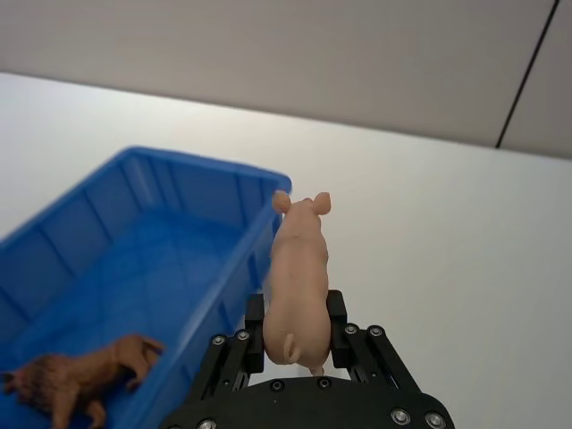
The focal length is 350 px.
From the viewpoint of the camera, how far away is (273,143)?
1.570 ft

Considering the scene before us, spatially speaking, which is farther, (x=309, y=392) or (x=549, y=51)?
(x=549, y=51)

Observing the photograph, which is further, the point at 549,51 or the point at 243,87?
the point at 243,87

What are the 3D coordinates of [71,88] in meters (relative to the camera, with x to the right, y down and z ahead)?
(-0.404, -0.239, 0.660)

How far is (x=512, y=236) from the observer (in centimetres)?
33.4

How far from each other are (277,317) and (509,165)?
0.395m

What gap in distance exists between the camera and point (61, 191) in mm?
421

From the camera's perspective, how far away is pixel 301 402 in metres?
0.105

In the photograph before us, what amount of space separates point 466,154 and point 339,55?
8.10 inches

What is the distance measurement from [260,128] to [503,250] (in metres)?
0.343

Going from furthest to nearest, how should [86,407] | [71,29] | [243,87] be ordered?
[71,29] > [243,87] > [86,407]

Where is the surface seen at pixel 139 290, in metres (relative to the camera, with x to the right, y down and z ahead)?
(-0.124, 0.065, 0.302)

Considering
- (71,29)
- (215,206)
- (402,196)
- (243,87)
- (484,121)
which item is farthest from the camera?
(71,29)

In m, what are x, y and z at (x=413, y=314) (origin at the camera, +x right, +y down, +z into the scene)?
(0.102, 0.079, 0.277)

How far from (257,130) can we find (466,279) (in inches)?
13.22

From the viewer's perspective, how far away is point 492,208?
0.364m

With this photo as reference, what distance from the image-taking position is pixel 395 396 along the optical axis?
0.346ft

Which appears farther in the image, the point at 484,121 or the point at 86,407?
the point at 484,121

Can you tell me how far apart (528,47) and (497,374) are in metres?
0.340

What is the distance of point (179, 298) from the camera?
29.4 cm

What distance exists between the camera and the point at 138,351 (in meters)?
0.233

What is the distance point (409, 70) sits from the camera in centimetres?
43.6

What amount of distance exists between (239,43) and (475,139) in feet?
1.149
